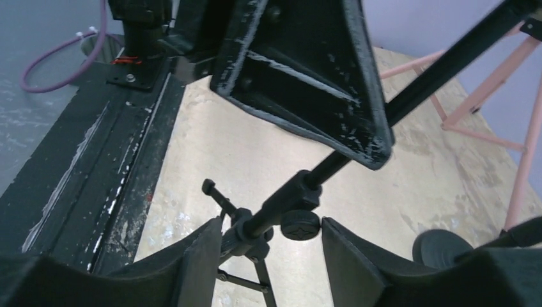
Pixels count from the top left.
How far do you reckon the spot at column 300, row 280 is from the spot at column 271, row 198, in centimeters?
20.3
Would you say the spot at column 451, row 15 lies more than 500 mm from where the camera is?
Yes.
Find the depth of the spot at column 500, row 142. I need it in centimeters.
43.6
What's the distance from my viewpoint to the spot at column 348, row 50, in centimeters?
10.9
